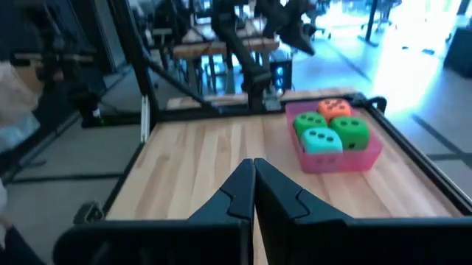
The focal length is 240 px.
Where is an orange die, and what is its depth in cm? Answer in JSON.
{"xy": [333, 107], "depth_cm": 67.7}
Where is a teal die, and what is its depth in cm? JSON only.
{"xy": [320, 138], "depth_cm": 56.9}
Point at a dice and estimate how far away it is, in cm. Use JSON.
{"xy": [349, 126], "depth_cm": 59.1}
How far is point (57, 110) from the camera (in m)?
2.65
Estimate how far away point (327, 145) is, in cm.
53.9
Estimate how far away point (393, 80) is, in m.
2.91
